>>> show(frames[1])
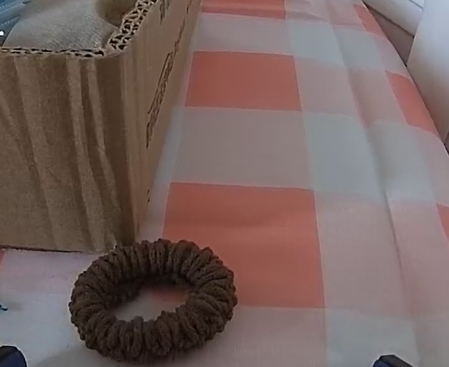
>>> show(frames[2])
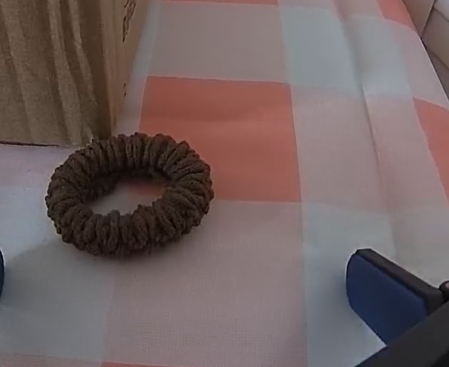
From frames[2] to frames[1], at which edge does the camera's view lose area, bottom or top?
Bottom.

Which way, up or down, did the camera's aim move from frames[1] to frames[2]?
Down.

